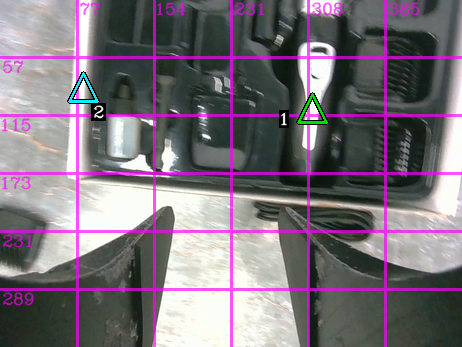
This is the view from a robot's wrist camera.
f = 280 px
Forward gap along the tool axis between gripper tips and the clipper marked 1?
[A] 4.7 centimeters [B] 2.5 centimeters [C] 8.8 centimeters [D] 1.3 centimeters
[C] 8.8 centimeters
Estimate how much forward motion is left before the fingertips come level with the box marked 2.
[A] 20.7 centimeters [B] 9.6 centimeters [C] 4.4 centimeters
[B] 9.6 centimeters
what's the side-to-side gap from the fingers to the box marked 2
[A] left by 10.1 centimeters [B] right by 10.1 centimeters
[A] left by 10.1 centimeters
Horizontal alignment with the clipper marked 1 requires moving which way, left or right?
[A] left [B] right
[B] right
